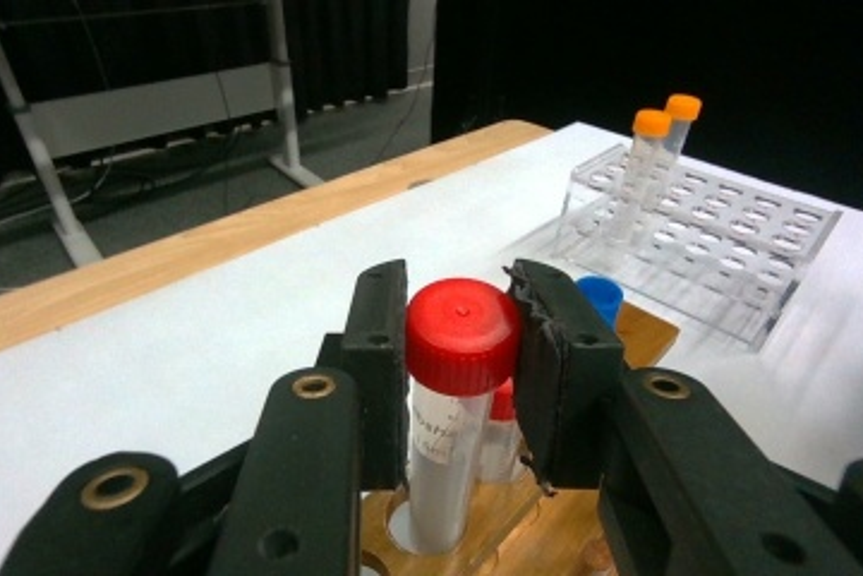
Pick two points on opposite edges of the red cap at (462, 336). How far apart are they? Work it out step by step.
True size ≈ 2.1 cm
Opposite edges: (462, 279), (462, 394)
Size in the image = 394 − 279 = 115 px
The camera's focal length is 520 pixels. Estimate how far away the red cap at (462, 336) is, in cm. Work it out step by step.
Depth = focal length × true size / size in the image = 520 × 2.1 / 115 = 9.5 cm
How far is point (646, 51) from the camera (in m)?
1.04
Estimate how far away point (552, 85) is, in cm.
131.4
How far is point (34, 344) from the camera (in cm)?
31.8
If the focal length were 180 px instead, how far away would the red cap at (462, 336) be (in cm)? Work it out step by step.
Depth = focal length × true size / size in the image = 180 × 2.1 / 115 = 3.3 cm
